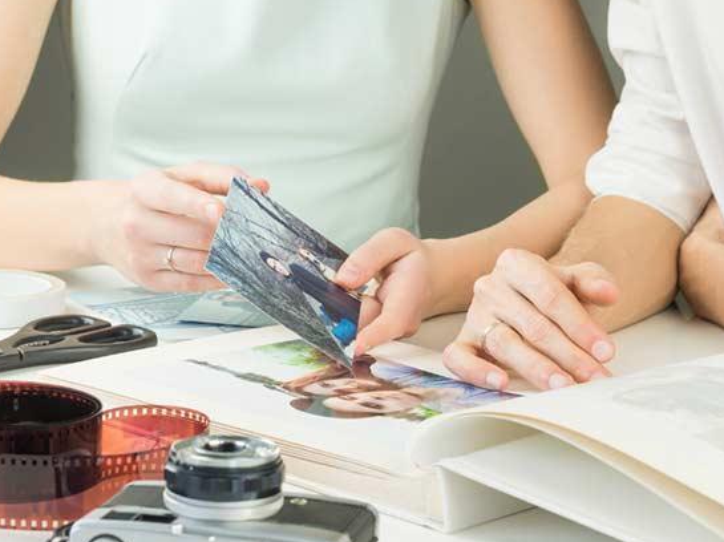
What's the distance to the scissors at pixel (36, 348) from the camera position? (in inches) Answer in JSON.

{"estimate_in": 39.9}

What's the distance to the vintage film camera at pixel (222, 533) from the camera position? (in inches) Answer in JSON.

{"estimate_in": 29.8}

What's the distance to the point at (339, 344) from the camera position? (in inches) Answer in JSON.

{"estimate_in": 39.7}

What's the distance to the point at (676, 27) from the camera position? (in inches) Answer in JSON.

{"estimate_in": 49.9}

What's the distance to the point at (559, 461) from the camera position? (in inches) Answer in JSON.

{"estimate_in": 33.1}

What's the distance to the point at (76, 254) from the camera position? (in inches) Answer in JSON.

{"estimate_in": 47.4}

